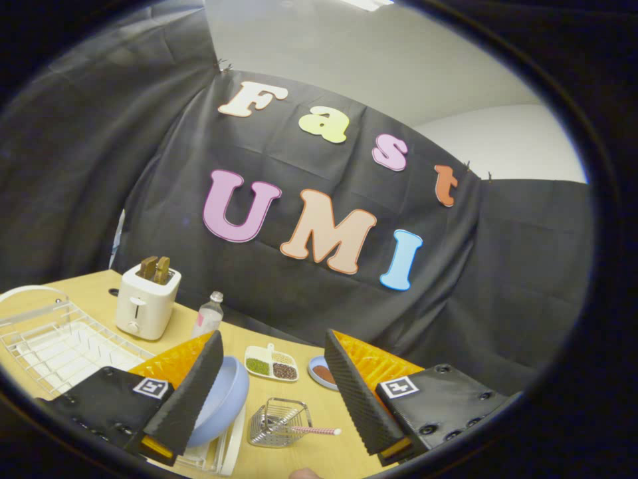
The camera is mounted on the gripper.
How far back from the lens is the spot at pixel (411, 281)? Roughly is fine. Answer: about 92 cm
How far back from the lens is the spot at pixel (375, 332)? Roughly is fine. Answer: about 84 cm
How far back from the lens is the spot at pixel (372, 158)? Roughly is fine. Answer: about 92 cm
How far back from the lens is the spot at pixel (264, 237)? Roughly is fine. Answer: about 80 cm
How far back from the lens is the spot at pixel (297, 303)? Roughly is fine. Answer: about 81 cm
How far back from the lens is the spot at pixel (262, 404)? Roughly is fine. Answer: about 32 cm
